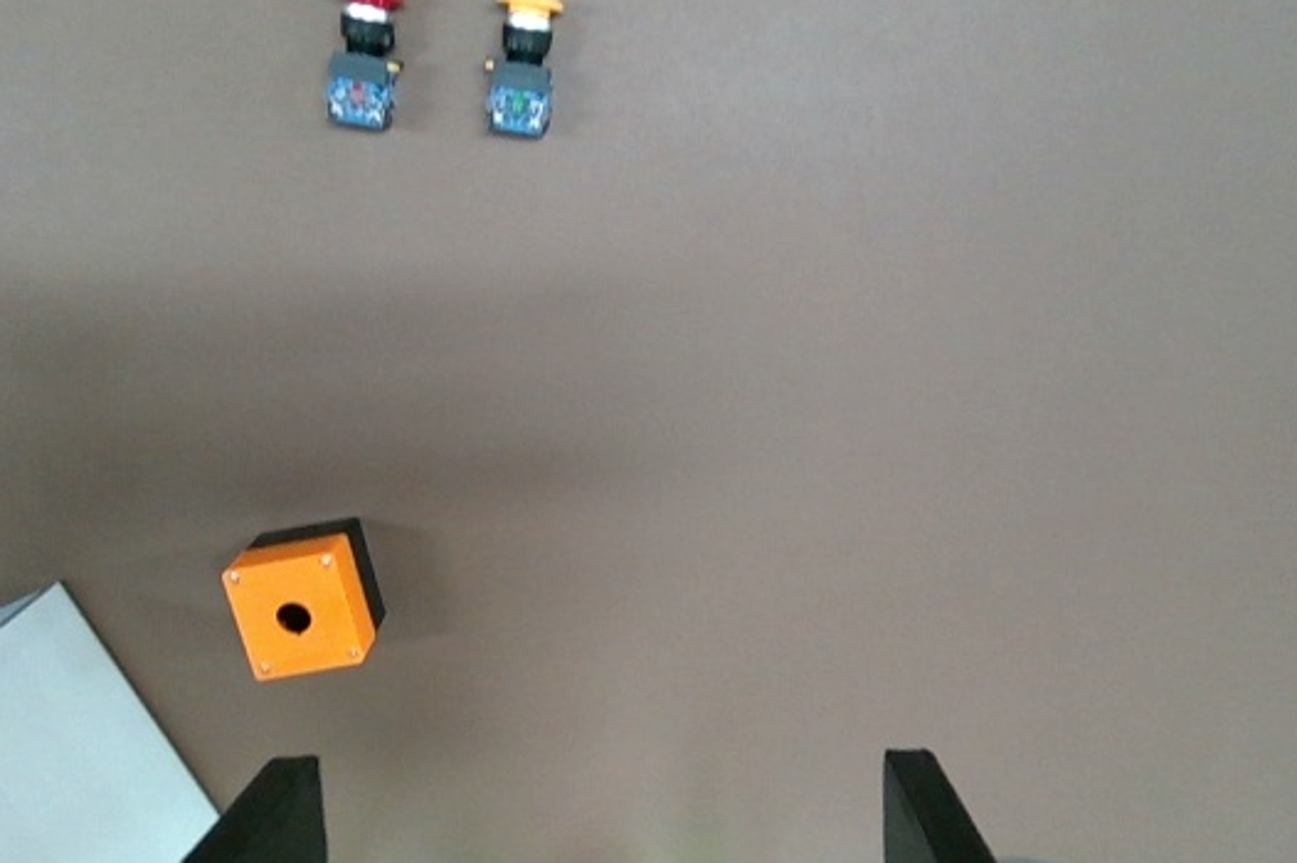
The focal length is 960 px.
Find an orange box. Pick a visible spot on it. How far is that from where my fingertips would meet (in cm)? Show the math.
Where the fingertips would meet: at (603, 770), depth ~ 16.4 cm
Orange box: at (302, 590), depth ~ 58.8 cm
Ahead = object depth - fingertip depth = 58.8 - 16.4 = 42.4 cm
Right of the fingertips ~ -21.4 cm
Down from the fingertips ~ 4.4 cm
Distance = sqrt(ahead**2 + right**2 + down**2) = sqrt(42.4**2 + (-21.4)**2 + 4.4**2) = 47.7 cm
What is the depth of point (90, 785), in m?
0.585
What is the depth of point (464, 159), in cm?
58.6
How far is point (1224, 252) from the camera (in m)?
0.623
